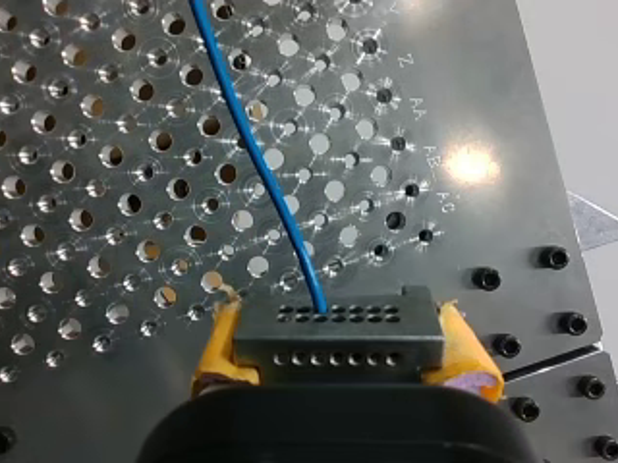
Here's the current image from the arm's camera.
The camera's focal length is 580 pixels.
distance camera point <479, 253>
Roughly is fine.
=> 241 mm
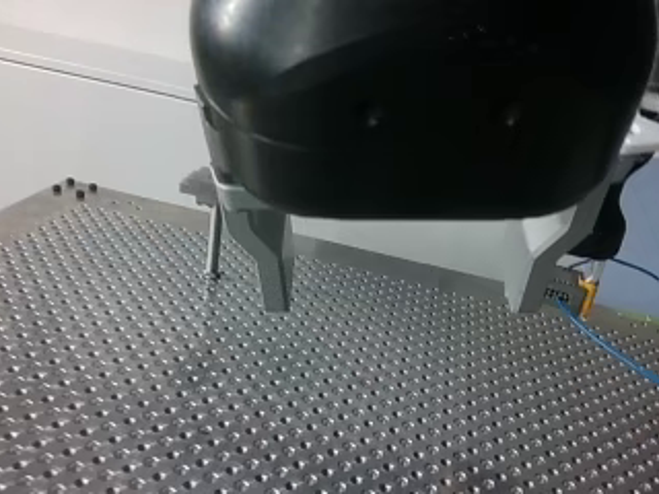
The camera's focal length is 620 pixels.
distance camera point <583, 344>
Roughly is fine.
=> 636 mm
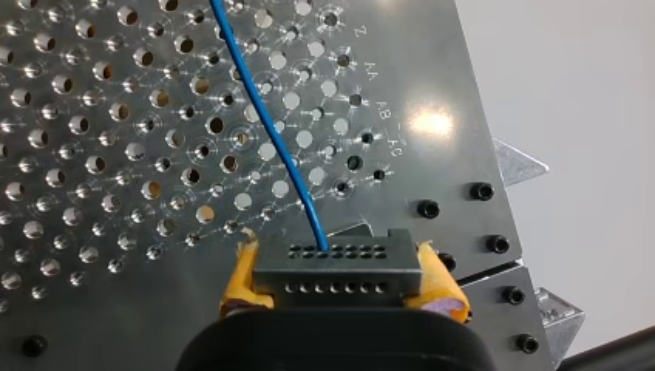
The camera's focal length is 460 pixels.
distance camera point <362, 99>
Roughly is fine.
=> 232 mm
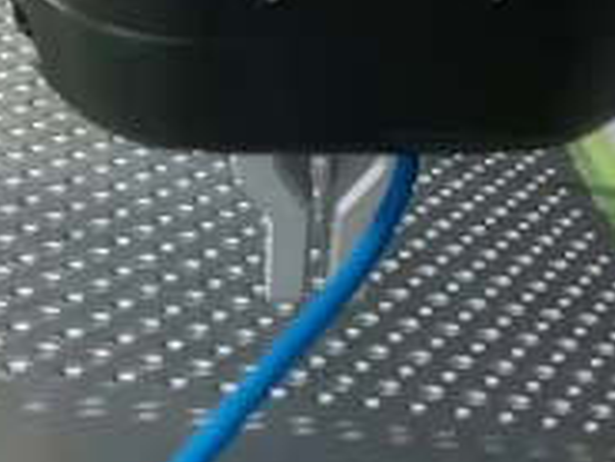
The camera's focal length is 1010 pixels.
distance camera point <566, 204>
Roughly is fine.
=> 582 mm
